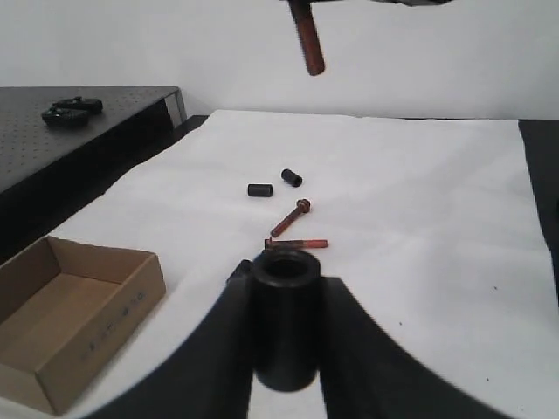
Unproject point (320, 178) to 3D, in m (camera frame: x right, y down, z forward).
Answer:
(0.060, -0.019, 0.648)

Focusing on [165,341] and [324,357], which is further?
[165,341]

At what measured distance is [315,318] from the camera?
0.362 feet

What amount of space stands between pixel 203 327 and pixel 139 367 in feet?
1.09

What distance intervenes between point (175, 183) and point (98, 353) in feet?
1.18

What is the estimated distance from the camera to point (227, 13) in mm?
874

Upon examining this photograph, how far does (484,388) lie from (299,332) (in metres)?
0.29

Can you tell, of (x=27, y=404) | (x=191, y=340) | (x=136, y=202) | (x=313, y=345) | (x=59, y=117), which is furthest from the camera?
(x=59, y=117)

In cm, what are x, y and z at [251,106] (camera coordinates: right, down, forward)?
(-6.3, -19.1, 96.7)

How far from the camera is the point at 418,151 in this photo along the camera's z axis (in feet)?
2.27

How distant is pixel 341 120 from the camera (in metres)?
0.85

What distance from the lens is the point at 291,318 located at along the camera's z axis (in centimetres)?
10.7

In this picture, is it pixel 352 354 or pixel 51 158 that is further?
pixel 51 158

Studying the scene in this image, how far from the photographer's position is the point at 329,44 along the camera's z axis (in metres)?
0.84

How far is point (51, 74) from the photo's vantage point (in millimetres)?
1113

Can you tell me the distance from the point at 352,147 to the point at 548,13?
0.38 metres

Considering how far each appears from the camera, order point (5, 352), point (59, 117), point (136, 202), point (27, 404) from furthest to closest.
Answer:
point (59, 117) → point (136, 202) → point (5, 352) → point (27, 404)

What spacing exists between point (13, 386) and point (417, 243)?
40.3cm

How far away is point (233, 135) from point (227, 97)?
177mm

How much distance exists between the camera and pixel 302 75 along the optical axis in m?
0.89

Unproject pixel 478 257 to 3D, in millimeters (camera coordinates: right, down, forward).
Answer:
(208, 71, 456)

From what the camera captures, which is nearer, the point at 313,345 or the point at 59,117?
the point at 313,345

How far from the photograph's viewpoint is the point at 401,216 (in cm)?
53.9
